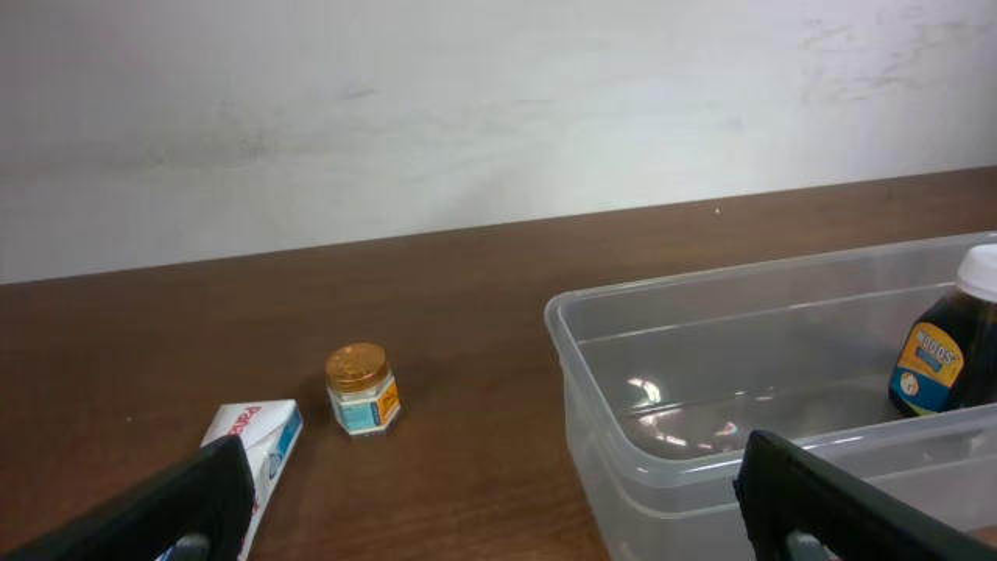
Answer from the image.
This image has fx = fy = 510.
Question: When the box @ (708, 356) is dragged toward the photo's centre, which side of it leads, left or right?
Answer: Left.

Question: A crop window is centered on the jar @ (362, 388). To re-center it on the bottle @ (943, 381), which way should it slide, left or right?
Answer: Right.

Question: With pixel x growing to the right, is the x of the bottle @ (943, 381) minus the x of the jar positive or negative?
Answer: Positive.

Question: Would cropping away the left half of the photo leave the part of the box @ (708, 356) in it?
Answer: Yes.

